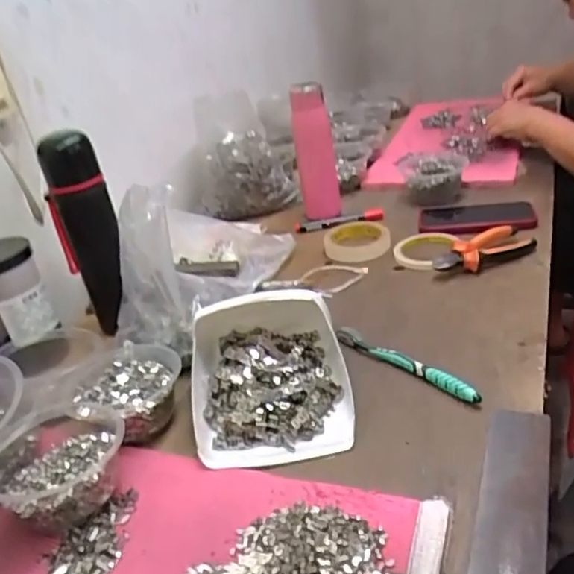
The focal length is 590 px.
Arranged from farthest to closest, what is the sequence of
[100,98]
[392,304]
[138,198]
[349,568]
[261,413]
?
[100,98]
[392,304]
[138,198]
[261,413]
[349,568]

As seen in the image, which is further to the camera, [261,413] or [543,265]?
[543,265]

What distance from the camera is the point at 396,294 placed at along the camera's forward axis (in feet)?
2.459

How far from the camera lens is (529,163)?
1077 millimetres

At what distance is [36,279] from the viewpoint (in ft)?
2.303

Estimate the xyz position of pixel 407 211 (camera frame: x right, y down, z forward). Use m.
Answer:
(0.206, -0.129, 1.006)

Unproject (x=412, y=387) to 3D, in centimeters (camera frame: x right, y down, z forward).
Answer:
(12.6, 10.1, 59.1)

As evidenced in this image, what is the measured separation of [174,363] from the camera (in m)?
0.615

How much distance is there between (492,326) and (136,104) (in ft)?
2.048

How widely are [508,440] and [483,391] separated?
2.66 inches

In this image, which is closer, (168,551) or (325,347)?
(168,551)

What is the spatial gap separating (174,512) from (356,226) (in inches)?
22.06

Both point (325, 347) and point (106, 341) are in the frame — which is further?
point (106, 341)

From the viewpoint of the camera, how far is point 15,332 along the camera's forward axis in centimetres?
67.9

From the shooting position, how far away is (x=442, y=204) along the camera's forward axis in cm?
97.4

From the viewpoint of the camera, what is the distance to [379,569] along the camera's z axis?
0.407 meters

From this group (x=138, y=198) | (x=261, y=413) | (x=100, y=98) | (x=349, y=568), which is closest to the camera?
(x=349, y=568)

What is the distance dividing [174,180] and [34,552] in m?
0.675

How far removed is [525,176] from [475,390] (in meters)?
0.637

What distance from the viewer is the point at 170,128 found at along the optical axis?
961 mm

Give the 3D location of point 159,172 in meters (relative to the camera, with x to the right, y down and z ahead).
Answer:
(-0.218, -0.196, 1.009)

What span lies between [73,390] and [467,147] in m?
0.928

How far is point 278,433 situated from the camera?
54.1 cm
